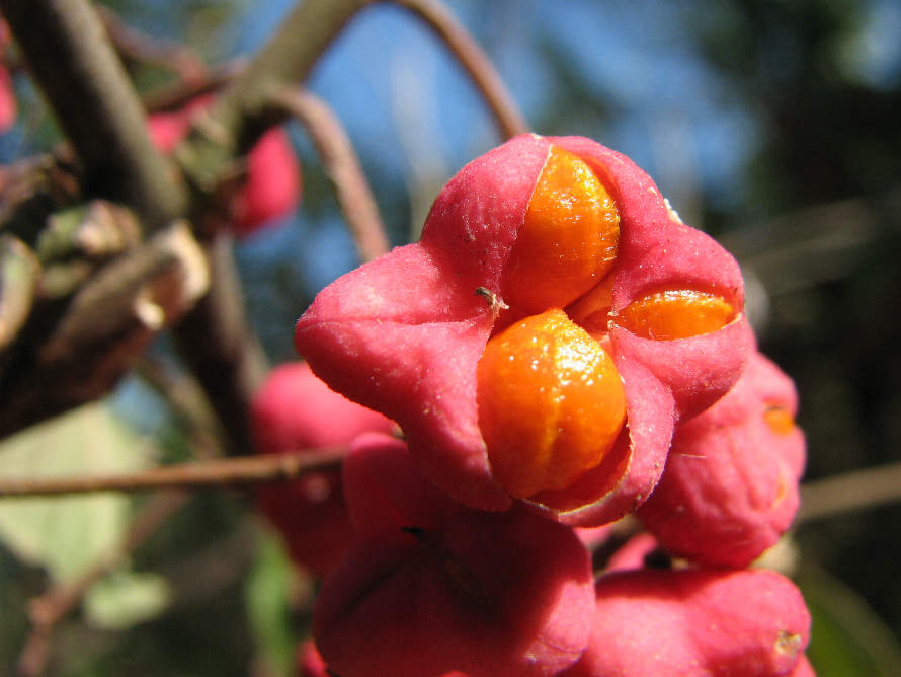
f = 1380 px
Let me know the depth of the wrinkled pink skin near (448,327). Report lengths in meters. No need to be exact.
0.04 m
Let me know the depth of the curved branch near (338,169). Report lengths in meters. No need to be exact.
0.06 m
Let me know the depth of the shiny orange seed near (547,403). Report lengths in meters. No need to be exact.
0.04 m
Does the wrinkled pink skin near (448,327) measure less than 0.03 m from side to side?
yes
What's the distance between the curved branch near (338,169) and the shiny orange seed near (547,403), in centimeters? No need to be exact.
2 cm
